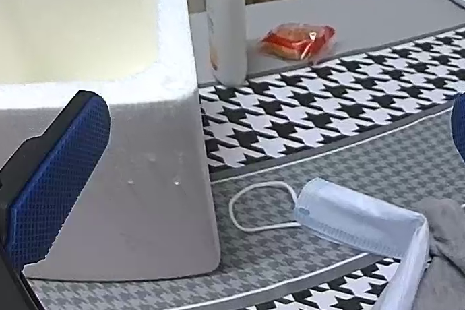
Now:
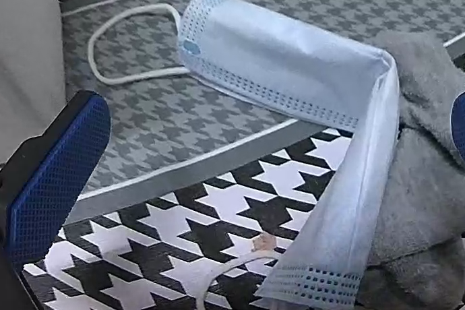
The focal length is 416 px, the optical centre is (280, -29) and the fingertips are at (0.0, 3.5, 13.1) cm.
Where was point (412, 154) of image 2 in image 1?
[437, 271]
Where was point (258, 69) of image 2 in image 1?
[346, 224]
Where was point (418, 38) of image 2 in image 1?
[445, 202]
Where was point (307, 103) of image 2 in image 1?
[375, 244]
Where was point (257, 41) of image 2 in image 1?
[347, 209]
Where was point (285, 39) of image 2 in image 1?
[364, 208]
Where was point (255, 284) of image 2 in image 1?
out of view
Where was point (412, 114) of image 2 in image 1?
[438, 248]
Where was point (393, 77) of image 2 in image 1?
[425, 228]
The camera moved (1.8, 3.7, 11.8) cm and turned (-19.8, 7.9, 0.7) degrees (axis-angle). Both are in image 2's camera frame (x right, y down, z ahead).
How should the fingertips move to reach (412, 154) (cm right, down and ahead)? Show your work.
Same point in image 1: (437, 271)
Lens distortion: too large to triangulate
Depth by eye ≈ 14.8 cm
Right of the camera ≈ 5.2 cm
Down from the camera ≈ 7.3 cm
From the fingertips = (right, down, depth) - fingertips = (5.2, 7.3, 14.8) - (0.0, 3.5, 13.1) = (5.2, 3.8, 1.7) cm
Between the fingers? no
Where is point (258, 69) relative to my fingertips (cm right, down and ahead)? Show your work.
Same point in image 1: (346, 224)
Lens distortion: too large to triangulate
Depth by eye ≈ 16.4 cm
Right of the camera = (x - centre x) × depth / focal length = (258 - 280) × 16.4 / 416 = -0.9 cm
Down from the camera = (y - centre y) × depth / focal length = (69 - (-29)) × 16.4 / 416 = 3.9 cm
From the fingertips = (right, down, depth) - fingertips = (-0.9, 3.9, 16.4) - (0.0, 3.5, 13.1) = (-0.9, 0.4, 3.3) cm
Between the fingers? no
